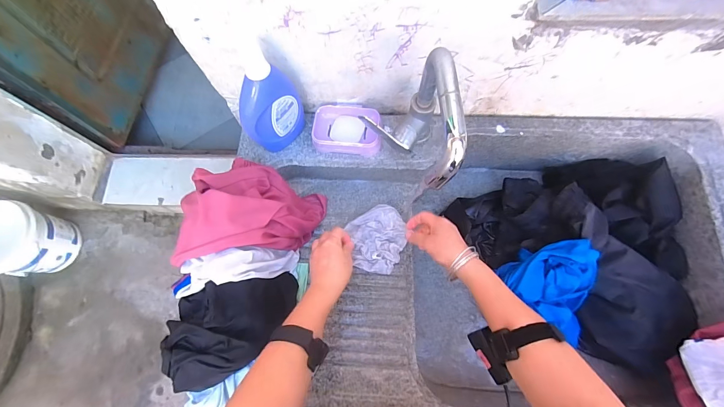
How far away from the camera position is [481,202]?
2.253 feet

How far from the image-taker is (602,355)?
24.22 inches

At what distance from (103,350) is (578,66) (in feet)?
5.87

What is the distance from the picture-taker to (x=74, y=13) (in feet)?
3.59

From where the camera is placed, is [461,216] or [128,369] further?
[128,369]

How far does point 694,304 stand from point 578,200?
26.1cm

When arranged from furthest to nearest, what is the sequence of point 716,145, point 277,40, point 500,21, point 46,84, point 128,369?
point 128,369 > point 46,84 > point 716,145 > point 277,40 > point 500,21

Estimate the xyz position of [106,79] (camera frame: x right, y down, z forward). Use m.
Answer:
(-1.000, -0.484, 1.261)

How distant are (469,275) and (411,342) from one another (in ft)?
0.56

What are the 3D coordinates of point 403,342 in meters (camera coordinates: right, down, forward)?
(0.068, 0.227, 0.528)

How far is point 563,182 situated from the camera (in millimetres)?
720

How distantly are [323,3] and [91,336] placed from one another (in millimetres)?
1583

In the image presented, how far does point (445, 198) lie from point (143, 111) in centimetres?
143.2

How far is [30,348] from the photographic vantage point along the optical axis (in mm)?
1336

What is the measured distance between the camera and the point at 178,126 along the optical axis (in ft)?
4.88

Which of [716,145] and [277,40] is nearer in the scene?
[277,40]

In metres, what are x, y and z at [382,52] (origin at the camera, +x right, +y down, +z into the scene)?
(0.032, -0.228, 0.488)

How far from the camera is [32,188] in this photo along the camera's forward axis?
1.20m

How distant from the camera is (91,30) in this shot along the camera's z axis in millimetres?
1167

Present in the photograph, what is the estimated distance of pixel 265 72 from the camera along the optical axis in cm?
47.0

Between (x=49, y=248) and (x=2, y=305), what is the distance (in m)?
0.44

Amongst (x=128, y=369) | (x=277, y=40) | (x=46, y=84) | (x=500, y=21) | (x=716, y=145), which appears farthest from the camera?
(x=128, y=369)

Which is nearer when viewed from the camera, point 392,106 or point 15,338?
point 392,106
